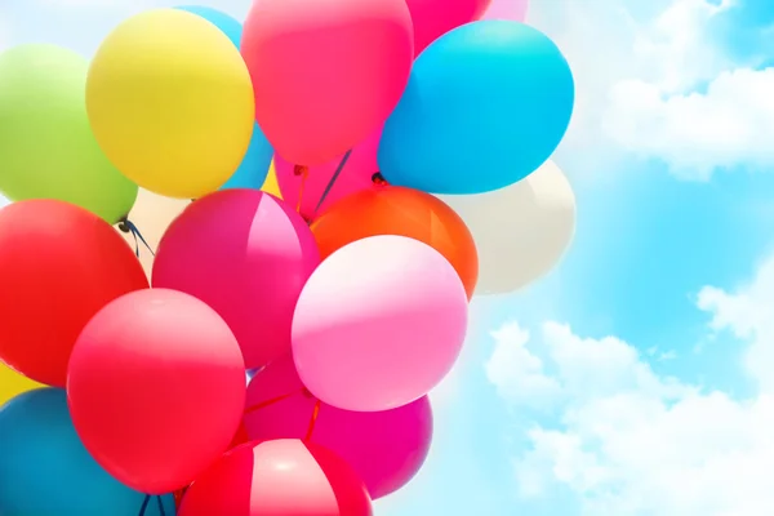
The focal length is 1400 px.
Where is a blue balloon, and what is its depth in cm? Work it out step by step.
Location: (479, 111)
Edges: (386, 178), (559, 52)
Apparent size = sqrt((559 - 386)^2 + (178 - 52)^2) = 214 px
Real size ≈ 31.5 cm
Distance from the camera = focal length * real size / apparent size = 1400 * 31.5 / 214 = 206.1 cm
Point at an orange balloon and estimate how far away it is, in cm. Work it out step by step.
Location: (400, 223)
Edges: (325, 210), (474, 241)
Apparent size = sqrt((474 - 325)^2 + (241 - 210)^2) = 152 px
Real size ≈ 22.4 cm
Distance from the camera = focal length * real size / apparent size = 1400 * 22.4 / 152 = 206.3 cm
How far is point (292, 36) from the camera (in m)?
1.98
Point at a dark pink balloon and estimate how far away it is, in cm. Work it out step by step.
Location: (341, 428)
Edges: (248, 394), (425, 458)
Apparent size = sqrt((425 - 248)^2 + (458 - 394)^2) = 188 px
Real size ≈ 27.8 cm
Distance from the camera = focal length * real size / apparent size = 1400 * 27.8 / 188 = 207.0 cm
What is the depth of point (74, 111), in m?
2.09
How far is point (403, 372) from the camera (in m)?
1.86
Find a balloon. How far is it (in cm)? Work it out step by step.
Location: (155, 387)
Edges: (155, 493), (158, 289)
Apparent size = sqrt((158 - 155)^2 + (493 - 289)^2) = 204 px
Real size ≈ 26.2 cm
Distance from the camera = focal length * real size / apparent size = 1400 * 26.2 / 204 = 179.8 cm
